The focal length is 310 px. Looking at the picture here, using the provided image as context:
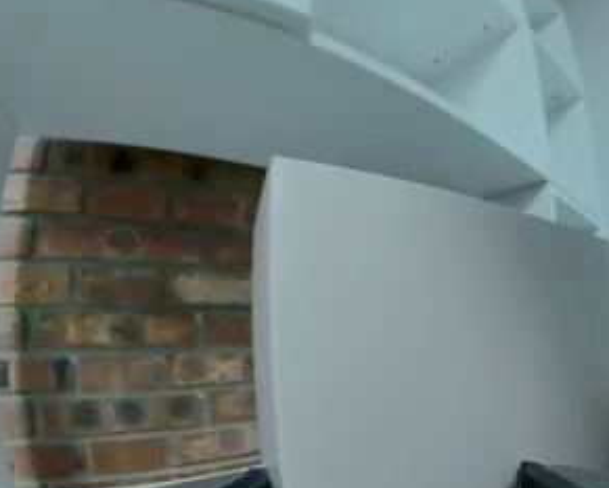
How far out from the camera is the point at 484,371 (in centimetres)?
6.9

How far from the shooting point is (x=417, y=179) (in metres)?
0.47

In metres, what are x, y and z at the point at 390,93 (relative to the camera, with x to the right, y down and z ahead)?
(0.076, -0.149, 0.297)

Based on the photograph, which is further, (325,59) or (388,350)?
(325,59)

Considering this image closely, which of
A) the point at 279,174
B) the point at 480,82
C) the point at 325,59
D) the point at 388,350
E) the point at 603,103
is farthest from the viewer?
the point at 603,103

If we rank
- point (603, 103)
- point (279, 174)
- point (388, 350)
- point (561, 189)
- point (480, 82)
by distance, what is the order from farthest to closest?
point (603, 103) → point (480, 82) → point (561, 189) → point (279, 174) → point (388, 350)

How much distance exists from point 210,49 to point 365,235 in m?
0.27

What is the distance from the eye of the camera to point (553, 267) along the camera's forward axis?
0.08 m

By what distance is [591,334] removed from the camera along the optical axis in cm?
9.4

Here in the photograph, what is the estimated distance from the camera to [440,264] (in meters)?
0.08

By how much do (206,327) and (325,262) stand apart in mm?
442

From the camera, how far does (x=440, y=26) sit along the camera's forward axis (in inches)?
20.68

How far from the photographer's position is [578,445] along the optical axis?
0.08m

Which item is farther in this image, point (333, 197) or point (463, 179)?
point (463, 179)

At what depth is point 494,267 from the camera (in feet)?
0.26

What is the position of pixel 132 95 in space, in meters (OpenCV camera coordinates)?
(-0.175, -0.151, 0.317)

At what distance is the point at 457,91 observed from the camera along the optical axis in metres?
0.59

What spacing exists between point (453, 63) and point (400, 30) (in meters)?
0.14

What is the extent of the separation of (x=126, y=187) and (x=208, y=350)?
263mm

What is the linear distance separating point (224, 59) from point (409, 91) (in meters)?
0.17

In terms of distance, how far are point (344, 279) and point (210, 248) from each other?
0.45 meters

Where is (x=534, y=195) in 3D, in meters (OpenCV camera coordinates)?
(0.352, -0.093, 0.421)
